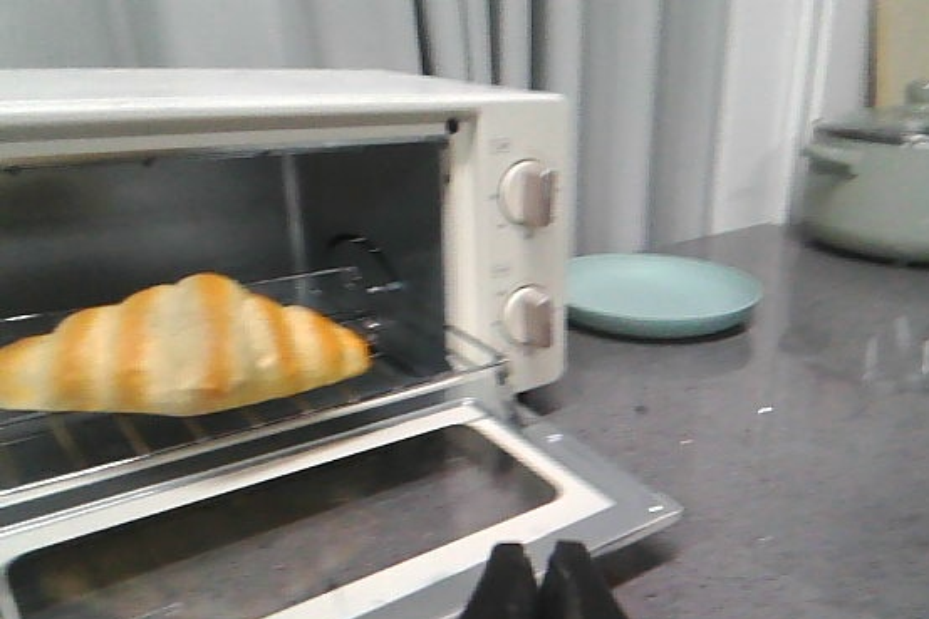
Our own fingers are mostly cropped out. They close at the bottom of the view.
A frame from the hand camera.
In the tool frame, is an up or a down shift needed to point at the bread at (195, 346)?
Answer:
down
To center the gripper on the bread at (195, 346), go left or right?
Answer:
left
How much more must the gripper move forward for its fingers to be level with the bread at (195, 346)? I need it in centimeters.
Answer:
approx. 23.1 centimeters
